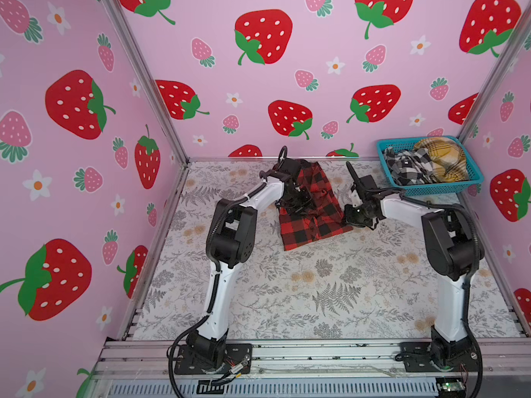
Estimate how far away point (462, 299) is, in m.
0.595
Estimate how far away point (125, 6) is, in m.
0.804
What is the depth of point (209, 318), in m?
0.637
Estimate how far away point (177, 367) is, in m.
0.741
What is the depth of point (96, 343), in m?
0.770
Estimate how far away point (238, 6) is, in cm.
81.9
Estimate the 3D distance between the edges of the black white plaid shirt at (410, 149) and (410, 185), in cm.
18.0
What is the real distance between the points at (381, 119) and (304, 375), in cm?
91.0
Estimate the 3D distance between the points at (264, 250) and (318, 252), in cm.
18.4
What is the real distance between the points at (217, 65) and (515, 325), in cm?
123.0
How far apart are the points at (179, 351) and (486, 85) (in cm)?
129.4
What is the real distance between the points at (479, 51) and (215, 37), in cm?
85.5
